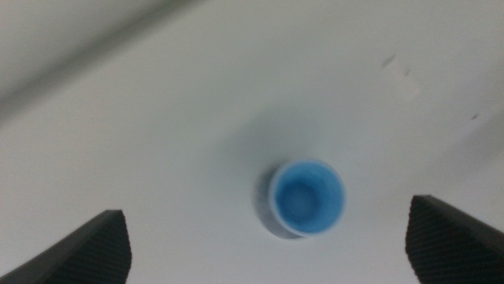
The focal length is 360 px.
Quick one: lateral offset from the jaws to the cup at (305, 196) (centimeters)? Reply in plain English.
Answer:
The off-center distance of the cup at (305, 196) from the gripper centerline is 5.6 cm to the right.
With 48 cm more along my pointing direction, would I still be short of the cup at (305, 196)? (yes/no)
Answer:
No
